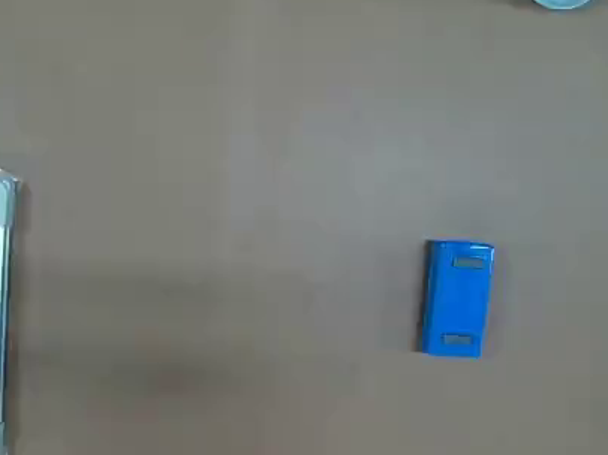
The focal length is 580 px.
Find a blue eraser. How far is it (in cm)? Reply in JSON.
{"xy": [458, 297], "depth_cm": 53.8}
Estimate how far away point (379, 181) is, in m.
0.559
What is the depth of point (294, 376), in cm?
58.7
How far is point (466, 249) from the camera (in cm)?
53.2
